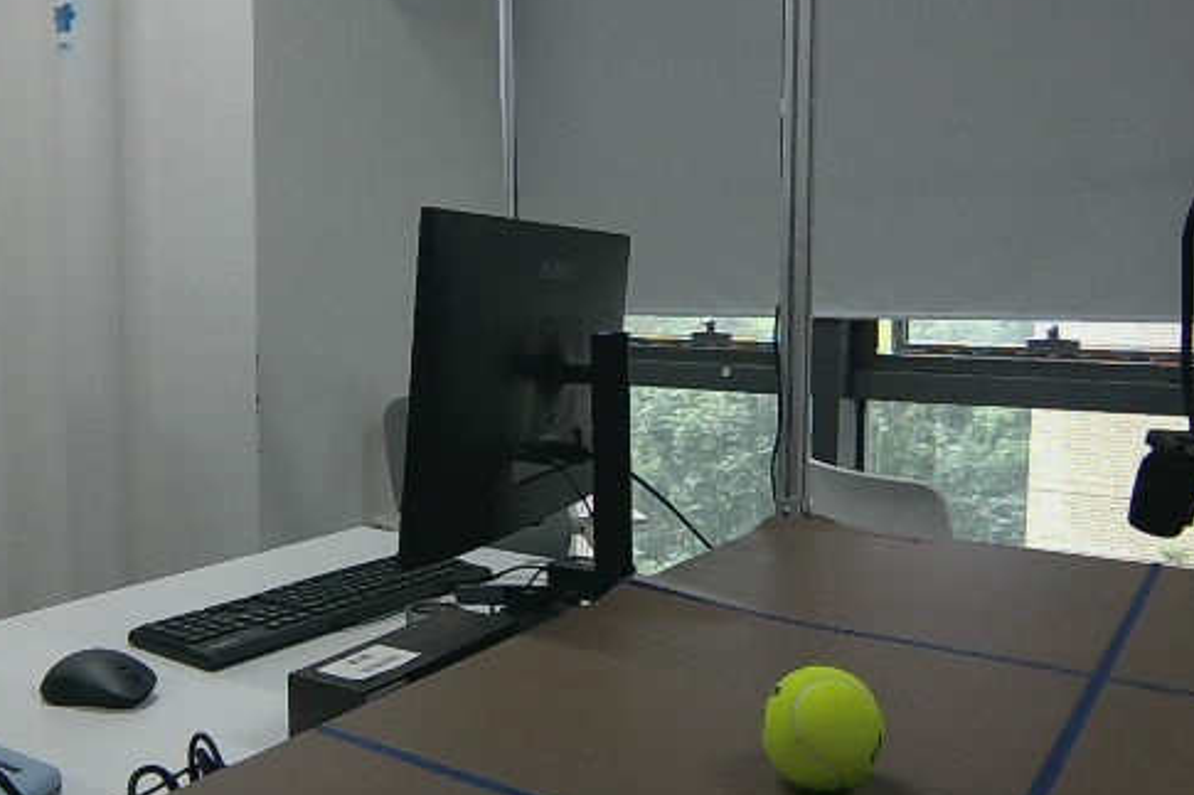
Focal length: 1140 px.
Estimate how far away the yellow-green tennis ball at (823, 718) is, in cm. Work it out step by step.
Real size ≈ 6.7 cm
Opposite edges: (812, 789), (832, 668)
Size in the image = √((832 - 812)² + (789 - 668)²) = 123 px
Distance from the camera = focal length × real size / size in the image = 1140 × 6.7 / 123 = 62.1 cm
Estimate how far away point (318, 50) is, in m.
2.463
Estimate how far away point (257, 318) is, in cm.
235.8
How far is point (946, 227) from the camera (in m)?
2.534
